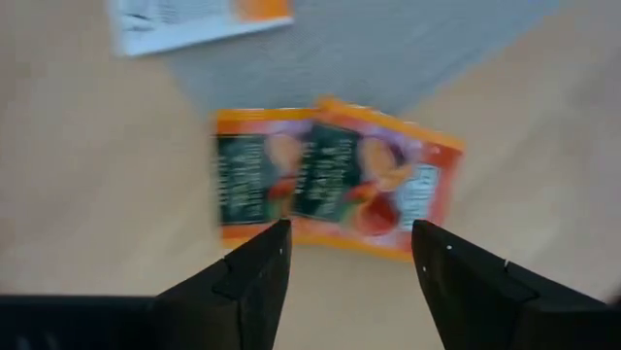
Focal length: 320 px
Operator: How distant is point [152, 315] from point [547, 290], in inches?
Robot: 3
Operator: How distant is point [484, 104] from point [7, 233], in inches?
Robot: 9
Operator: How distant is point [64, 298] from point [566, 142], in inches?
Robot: 7
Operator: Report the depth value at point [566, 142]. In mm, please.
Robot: 148
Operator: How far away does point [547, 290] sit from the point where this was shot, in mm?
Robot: 61
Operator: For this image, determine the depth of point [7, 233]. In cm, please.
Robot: 15
